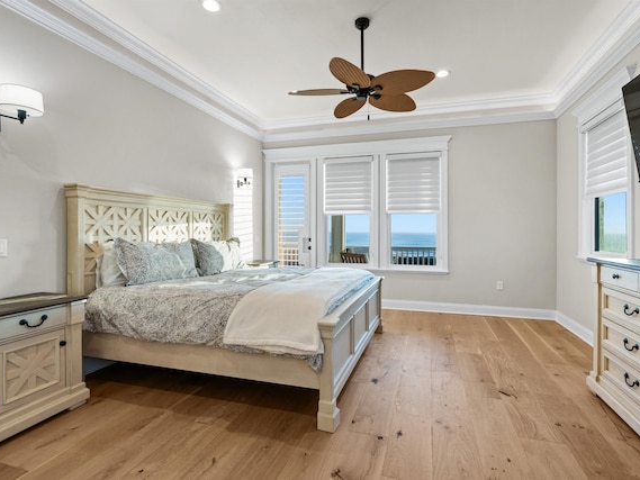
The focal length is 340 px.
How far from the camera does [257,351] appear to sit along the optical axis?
2.17 meters

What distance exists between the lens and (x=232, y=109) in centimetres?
476

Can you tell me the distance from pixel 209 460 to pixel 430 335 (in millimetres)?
2728

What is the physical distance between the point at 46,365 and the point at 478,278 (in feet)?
15.5

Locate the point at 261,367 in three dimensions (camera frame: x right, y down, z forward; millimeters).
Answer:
(-377, 826, 2199)

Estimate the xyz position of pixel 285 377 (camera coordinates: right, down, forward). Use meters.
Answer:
(-0.22, 0.87, 2.15)

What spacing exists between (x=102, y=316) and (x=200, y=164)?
7.40 ft

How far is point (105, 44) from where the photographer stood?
9.75 feet

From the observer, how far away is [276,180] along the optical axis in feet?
18.9

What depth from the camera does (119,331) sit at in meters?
2.51

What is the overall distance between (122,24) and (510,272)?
5225 mm

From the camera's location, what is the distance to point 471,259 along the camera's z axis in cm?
475

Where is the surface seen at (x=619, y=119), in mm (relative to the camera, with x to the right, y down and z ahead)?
(2760, -1108, 3023)

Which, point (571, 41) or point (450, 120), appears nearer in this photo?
point (571, 41)

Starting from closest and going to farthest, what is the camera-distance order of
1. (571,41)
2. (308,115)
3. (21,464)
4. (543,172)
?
(21,464) < (571,41) < (543,172) < (308,115)

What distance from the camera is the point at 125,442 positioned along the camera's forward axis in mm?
1936

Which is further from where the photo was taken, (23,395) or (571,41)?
(571,41)

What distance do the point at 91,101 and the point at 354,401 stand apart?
10.5 ft

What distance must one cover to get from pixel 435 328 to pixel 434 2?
333cm

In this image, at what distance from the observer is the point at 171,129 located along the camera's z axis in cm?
376

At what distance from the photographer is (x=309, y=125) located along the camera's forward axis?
5.43 m

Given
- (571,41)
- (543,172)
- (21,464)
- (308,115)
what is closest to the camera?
(21,464)

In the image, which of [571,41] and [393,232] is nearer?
[571,41]
